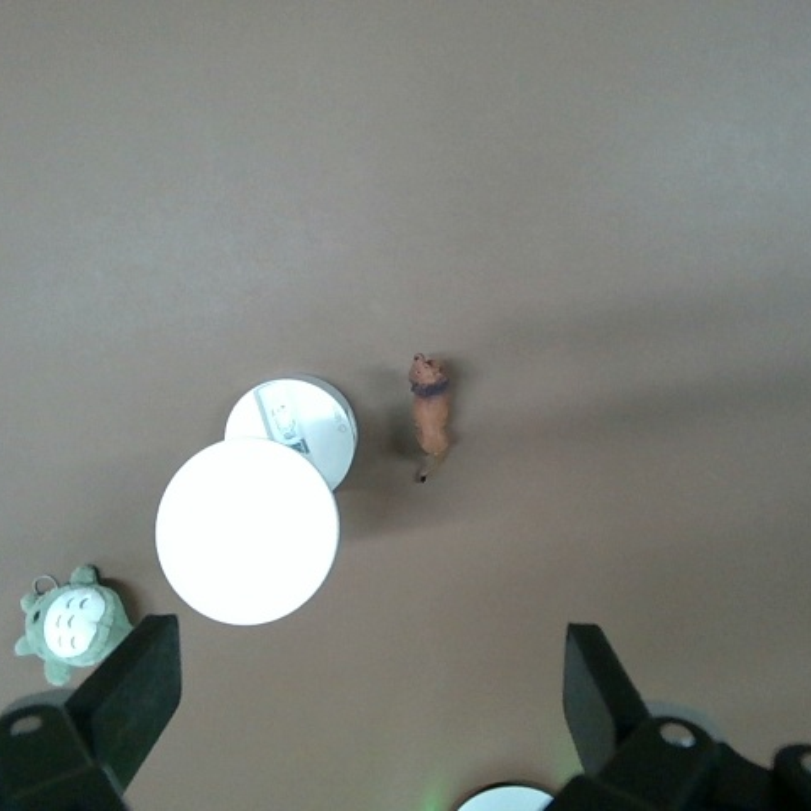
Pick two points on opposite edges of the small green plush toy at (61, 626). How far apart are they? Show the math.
Physical size ≈ 10.6 cm
Edge pixels: (26, 655), (109, 588)
Size in pixels = √((109 - 26)² + (655 - 588)²) = 107 px
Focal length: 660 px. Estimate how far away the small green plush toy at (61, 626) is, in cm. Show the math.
Distance = focal length · physical size / size in pixels = 660 · 10.6 / 107 = 65.4 cm
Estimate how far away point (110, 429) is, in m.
0.624
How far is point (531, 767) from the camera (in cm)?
70.0
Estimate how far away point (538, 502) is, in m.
0.639
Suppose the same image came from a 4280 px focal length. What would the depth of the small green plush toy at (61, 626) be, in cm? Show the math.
Distance = focal length · physical size / size in pixels = 4280 · 10.6 / 107 = 424.0 cm
